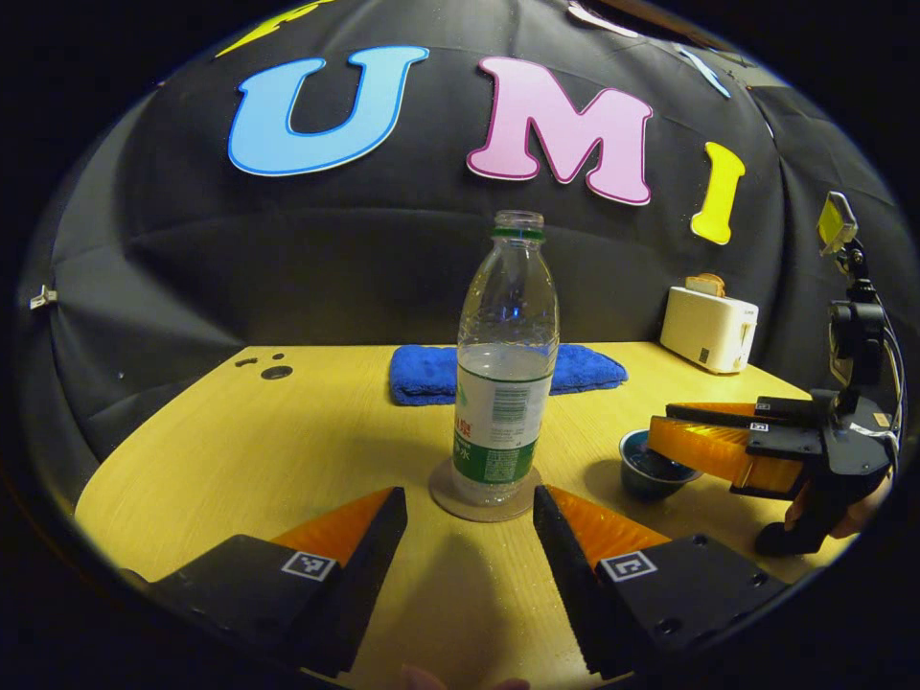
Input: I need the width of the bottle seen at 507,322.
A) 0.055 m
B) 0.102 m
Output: A) 0.055 m
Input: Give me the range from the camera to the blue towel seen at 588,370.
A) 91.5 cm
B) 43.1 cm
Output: B) 43.1 cm
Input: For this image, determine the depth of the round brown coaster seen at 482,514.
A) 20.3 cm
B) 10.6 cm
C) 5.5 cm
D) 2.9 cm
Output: A) 20.3 cm
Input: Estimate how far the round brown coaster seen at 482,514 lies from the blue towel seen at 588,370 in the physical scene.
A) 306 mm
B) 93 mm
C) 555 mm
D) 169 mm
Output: A) 306 mm
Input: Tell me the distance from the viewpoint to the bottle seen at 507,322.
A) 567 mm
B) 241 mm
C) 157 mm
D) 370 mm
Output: C) 157 mm
